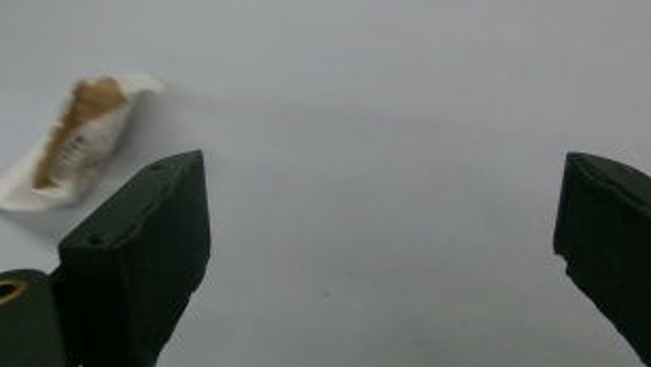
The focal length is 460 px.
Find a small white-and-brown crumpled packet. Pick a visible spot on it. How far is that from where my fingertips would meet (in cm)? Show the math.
Where the fingertips would meet: at (381, 175), depth ≈ 11.2 cm
Small white-and-brown crumpled packet: at (71, 143), depth ≈ 13.7 cm
Ahead = object depth − fingertip depth = 13.7 − 11.2 = 2.5 cm
Right of the fingertips ≈ -9.1 cm
Down from the fingertips ≈ -0.8 cm
Straight-line distance = √(ahead² + right² + down²) = √(2.5² + (-9.1)² + (-0.8)²) = 9.5 cm
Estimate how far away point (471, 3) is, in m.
0.21
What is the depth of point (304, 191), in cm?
15.5
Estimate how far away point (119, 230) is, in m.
0.07
